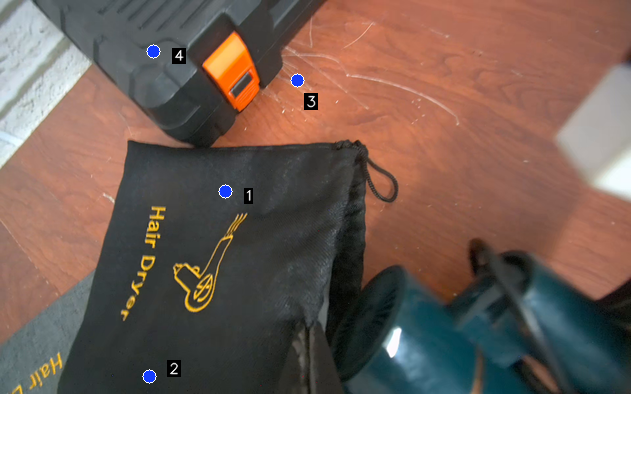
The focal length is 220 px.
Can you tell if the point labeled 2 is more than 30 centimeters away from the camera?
No.
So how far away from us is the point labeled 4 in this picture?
About 17.2 centimeters.
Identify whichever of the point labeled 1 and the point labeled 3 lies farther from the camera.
The point labeled 3.
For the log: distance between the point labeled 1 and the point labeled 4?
About 11.4 centimeters.
